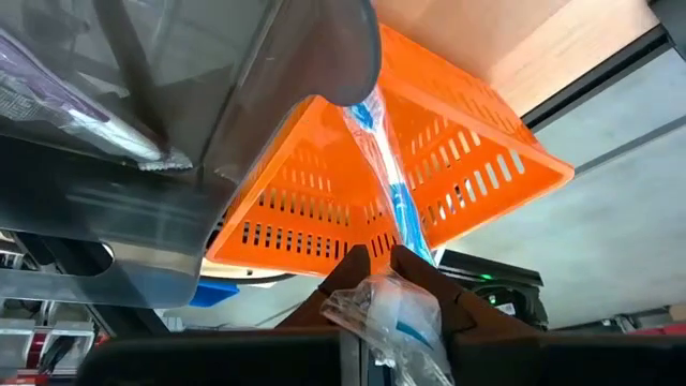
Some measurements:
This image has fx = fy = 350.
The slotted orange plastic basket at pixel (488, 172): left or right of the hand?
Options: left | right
right
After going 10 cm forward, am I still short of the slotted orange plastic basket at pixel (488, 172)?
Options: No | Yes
No
